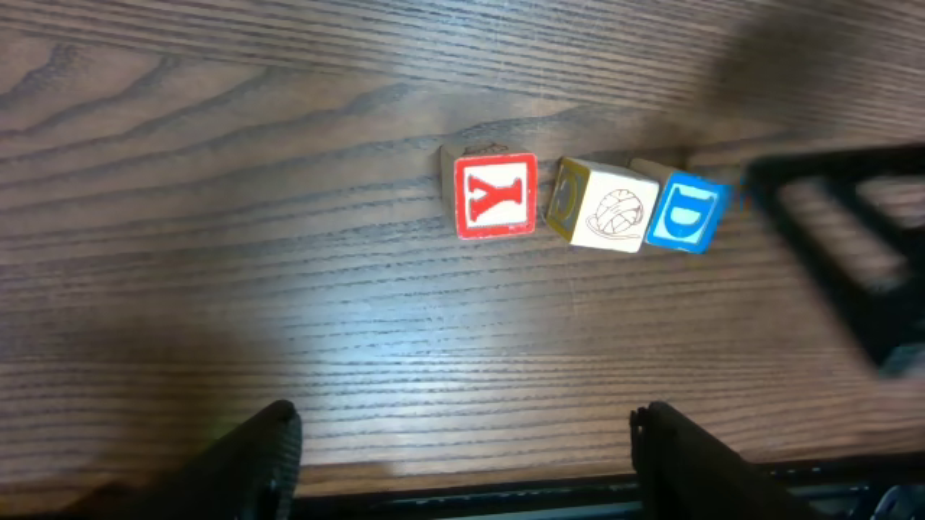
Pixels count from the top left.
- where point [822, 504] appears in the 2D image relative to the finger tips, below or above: Below
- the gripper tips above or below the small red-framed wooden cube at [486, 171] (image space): Below
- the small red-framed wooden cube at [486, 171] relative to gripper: Right 0.8 cm, then up 2.8 cm, then forward 9.0 cm
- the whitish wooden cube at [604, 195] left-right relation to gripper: Right
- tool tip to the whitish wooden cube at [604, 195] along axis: 9.9 cm
